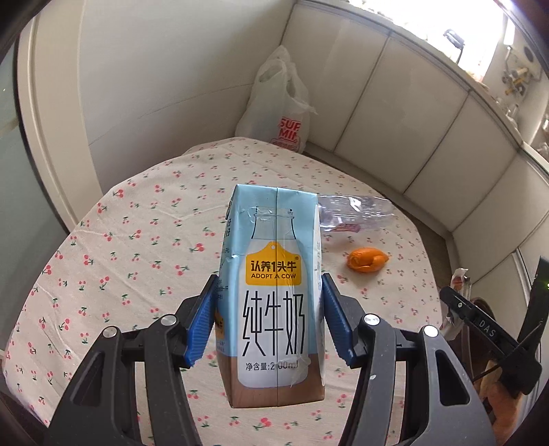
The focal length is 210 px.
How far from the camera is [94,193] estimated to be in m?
0.23

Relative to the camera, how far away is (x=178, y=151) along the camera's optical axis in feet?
1.79

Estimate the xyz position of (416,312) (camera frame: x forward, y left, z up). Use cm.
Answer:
(26.8, -24.1, -13.9)

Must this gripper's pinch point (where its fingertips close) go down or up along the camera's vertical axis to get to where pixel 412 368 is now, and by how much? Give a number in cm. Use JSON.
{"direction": "down", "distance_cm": 2.0}

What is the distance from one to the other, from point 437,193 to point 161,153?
1.13m

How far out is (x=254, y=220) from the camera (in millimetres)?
108

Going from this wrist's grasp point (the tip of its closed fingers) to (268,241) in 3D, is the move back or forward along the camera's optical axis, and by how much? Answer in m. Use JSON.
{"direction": "back", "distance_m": 0.025}

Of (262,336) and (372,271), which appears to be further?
(372,271)

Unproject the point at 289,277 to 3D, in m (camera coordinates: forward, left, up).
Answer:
(0.101, -0.009, -0.024)

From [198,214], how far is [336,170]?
0.32m

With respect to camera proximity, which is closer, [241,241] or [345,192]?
[241,241]

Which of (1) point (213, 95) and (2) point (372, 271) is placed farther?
(1) point (213, 95)

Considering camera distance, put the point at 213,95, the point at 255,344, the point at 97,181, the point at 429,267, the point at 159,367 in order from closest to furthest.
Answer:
the point at 159,367 → the point at 255,344 → the point at 97,181 → the point at 429,267 → the point at 213,95

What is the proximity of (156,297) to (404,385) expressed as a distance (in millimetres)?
338

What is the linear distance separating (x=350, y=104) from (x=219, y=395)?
3.119 ft

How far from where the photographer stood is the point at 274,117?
687 mm

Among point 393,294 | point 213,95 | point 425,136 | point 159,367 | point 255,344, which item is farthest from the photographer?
point 425,136

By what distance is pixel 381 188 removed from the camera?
0.92 meters

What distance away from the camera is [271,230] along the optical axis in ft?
0.35

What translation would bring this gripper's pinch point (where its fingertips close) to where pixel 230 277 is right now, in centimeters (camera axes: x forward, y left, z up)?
(-3.4, 1.9, 1.1)

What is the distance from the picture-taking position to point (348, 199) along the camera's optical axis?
312 mm

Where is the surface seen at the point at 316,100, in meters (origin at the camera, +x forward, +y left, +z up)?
(0.762, -0.195, 0.535)

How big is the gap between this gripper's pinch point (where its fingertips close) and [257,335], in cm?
4.5

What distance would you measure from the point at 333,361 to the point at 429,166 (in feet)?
3.04

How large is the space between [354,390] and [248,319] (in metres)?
0.20

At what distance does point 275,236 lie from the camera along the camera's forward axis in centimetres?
10.7

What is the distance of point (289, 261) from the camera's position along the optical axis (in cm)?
10.4
